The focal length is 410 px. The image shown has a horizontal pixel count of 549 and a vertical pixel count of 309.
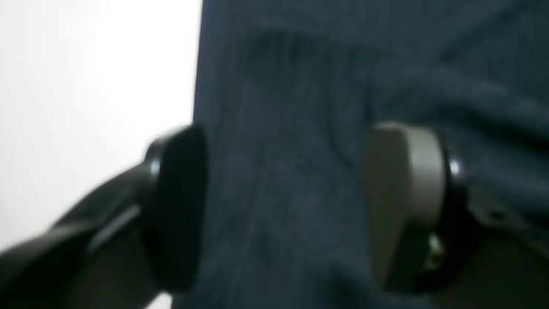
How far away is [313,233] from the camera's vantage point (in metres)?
0.182

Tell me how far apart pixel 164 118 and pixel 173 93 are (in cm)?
1.3

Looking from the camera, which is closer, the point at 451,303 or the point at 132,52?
the point at 451,303

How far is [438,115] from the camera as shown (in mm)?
193

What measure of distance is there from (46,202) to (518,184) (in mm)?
224

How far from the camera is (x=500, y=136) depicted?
0.185 metres

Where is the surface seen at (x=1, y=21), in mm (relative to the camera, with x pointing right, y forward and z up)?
(-147, 229, 71)

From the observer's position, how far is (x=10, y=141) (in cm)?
21.5

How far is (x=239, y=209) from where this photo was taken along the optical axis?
18.9cm

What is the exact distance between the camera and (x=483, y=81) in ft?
0.626

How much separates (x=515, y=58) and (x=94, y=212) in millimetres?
196

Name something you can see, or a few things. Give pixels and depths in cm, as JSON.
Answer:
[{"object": "T-shirt", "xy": [478, 23], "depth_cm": 19.8}]

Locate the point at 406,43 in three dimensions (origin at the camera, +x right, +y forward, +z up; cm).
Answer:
(6.5, 20.1, 5.4)

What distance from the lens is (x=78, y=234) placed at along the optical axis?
0.071 meters

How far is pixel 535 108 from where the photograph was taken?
18.1 centimetres

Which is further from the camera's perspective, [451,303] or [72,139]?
[72,139]

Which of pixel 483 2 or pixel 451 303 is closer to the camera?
pixel 451 303

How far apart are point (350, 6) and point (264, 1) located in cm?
4.4
